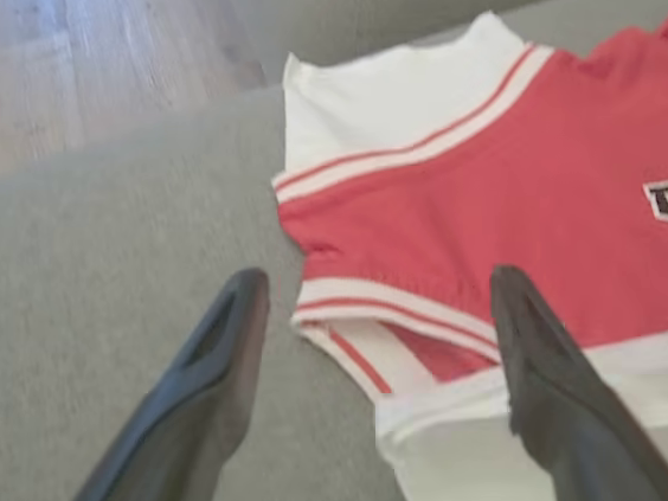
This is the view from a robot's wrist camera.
(1) How far from the camera would you say the spot at column 563, row 204 is? Give it in cm. Roughly is fine.
Solution: roughly 24 centimeters
(2) depth of the spot at column 174, row 10
Give it in cm. Roughly is fine.
Solution: roughly 102 centimeters
(3) Could you check if the spot at column 392, row 36 is closer to the camera than 80 centimeters?
Solution: yes
(4) how far between the spot at column 563, row 204 and the spot at column 174, row 10
Give it in cm. Roughly is fine.
Solution: roughly 96 centimeters
(5) depth of the spot at column 409, row 299
Give it in cm. Roughly is fine.
Solution: roughly 21 centimeters
(6) How far does the camera sit from the spot at column 435, row 444? Give it in cm. Roughly is fine.
Solution: roughly 17 centimeters
(7) In terms of depth, which comes first from the camera: the spot at column 274, row 448 or the spot at column 430, row 267?
Solution: the spot at column 274, row 448
